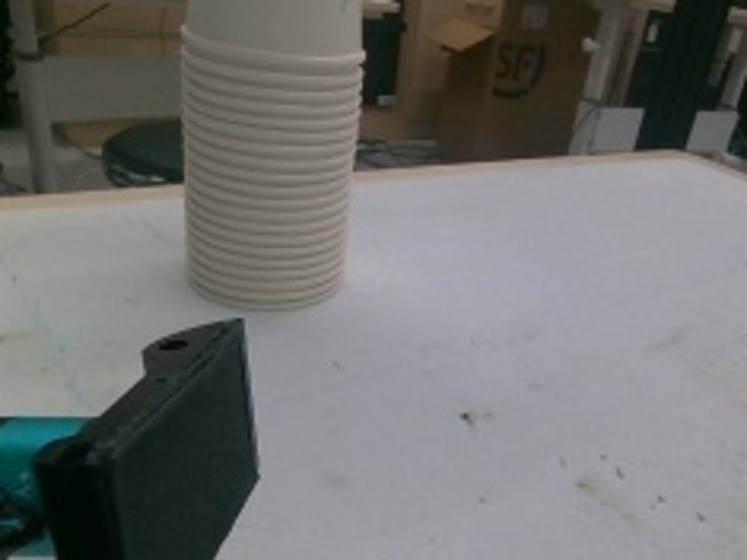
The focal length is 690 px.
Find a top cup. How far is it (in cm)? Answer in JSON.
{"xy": [278, 11], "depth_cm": 24.4}
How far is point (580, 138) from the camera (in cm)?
231.9
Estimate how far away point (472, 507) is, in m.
0.216
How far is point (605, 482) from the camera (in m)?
0.237
